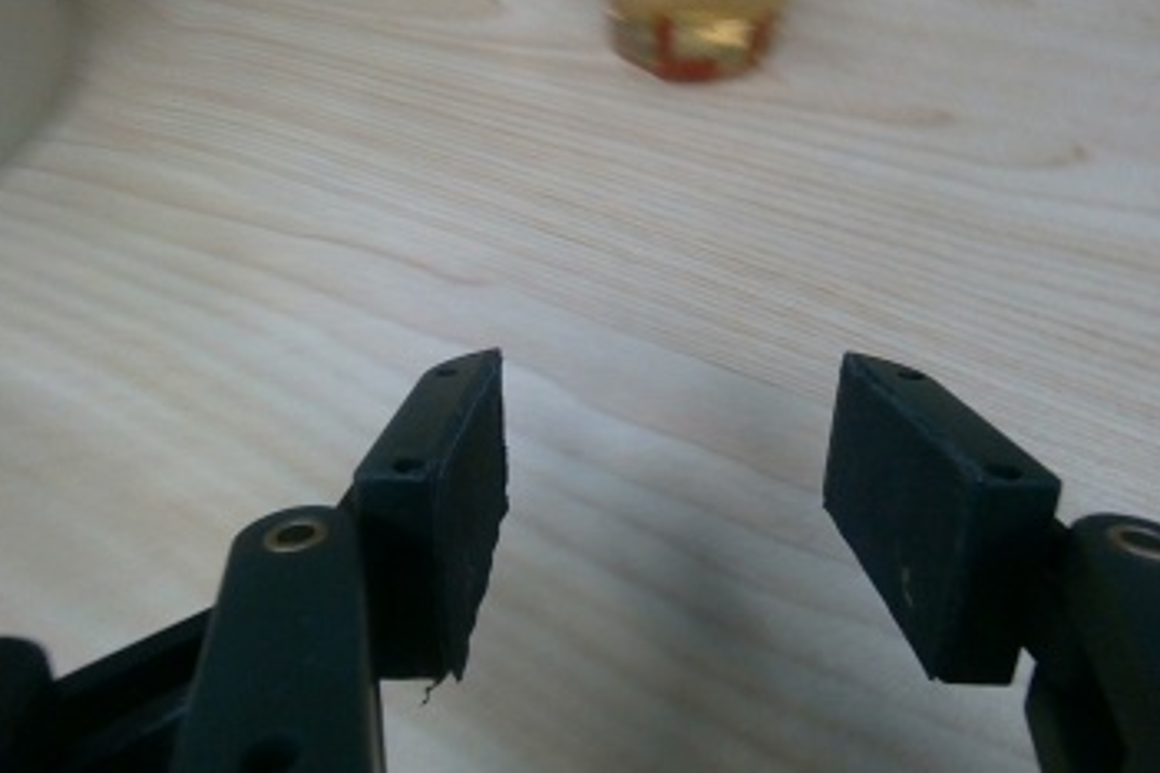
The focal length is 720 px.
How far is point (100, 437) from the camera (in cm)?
15.3
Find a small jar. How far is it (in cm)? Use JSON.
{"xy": [695, 28], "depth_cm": 18.5}
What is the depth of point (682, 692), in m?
0.12
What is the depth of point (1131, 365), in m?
0.15
